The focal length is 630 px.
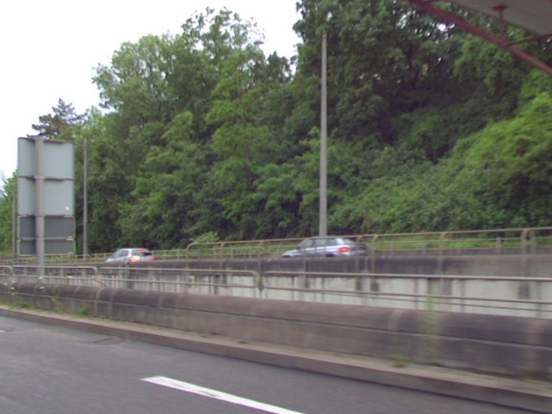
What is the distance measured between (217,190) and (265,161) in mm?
3811

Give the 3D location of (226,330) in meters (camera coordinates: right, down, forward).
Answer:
(-0.78, 1.90, 9.90)

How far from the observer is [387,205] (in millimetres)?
32416

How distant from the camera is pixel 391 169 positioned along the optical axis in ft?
117

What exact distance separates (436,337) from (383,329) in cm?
81

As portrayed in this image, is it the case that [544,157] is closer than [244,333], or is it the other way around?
[244,333]

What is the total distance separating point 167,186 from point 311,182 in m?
14.4

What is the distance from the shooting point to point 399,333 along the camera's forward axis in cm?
750

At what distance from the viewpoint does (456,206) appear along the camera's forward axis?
28.9m

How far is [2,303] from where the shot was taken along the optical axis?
17.3m

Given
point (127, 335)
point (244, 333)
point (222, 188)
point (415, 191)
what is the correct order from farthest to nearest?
point (222, 188) → point (415, 191) → point (127, 335) → point (244, 333)

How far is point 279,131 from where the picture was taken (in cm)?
4823

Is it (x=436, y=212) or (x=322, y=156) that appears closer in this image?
(x=436, y=212)

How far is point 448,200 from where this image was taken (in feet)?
94.7

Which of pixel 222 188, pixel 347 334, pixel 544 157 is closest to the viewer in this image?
pixel 347 334

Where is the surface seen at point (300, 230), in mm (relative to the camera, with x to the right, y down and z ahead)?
(1410, 1331, 36952)

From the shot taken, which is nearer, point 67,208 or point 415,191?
point 67,208

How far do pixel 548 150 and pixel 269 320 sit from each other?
744 inches

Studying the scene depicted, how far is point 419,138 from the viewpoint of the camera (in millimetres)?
36273

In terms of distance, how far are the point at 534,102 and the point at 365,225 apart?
1005 centimetres

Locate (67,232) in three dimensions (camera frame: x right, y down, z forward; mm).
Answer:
(-5737, 711, 17530)

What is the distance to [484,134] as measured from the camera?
102ft

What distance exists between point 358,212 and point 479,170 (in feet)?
25.1
